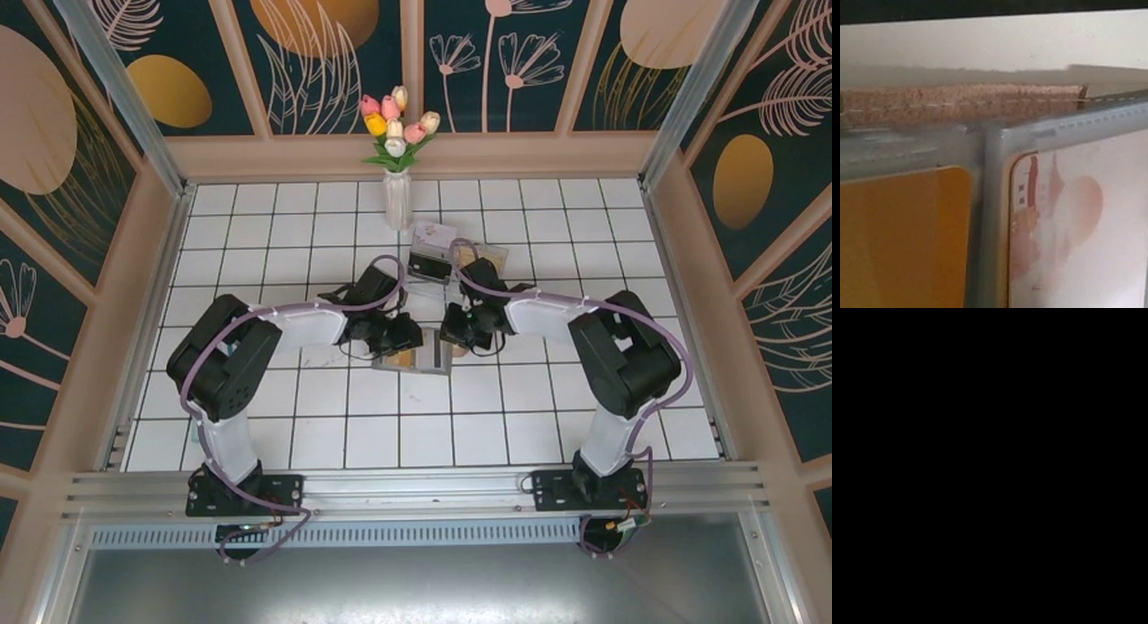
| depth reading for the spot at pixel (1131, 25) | 0.101 m. |
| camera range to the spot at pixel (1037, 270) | 0.090 m. |
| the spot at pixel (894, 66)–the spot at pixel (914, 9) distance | 0.009 m. |
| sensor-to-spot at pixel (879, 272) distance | 0.070 m. |
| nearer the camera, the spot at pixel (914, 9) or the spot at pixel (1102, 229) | The spot at pixel (914, 9). |
